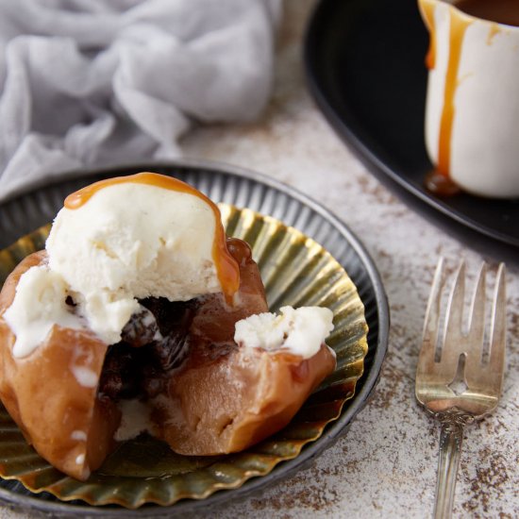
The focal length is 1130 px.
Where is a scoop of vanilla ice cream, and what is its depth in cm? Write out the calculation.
Position in the image: (133, 252)
Endpoints: (52, 271), (214, 229)
Size in pixels = √((214 - 52)² + (271 - 229)²) = 167 px
Actual size ≈ 4.4 cm
Distance from the camera = focal length · actual size / size in pixels = 1130 · 4.4 / 167 = 29.8 cm
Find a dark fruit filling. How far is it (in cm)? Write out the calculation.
Position in the image: (147, 349)
Endpoints: (111, 398), (192, 299)
Size in pixels = √((192 - 111)² + (398 - 299)²) = 128 px
Actual size ≈ 3.5 cm
Distance from the camera = focal length · actual size / size in pixels = 1130 · 3.5 / 128 = 30.9 cm
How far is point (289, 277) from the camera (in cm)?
35.5
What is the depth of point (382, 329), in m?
0.325
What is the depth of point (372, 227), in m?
0.400
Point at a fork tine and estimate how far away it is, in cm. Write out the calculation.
Position in the image: (498, 325)
Endpoints: (499, 391), (501, 263)
Size in pixels = √((501 - 499)² + (391 - 263)²) = 128 px
Actual size ≈ 3.8 cm
Distance from the camera = focal length · actual size / size in pixels = 1130 · 3.8 / 128 = 33.5 cm
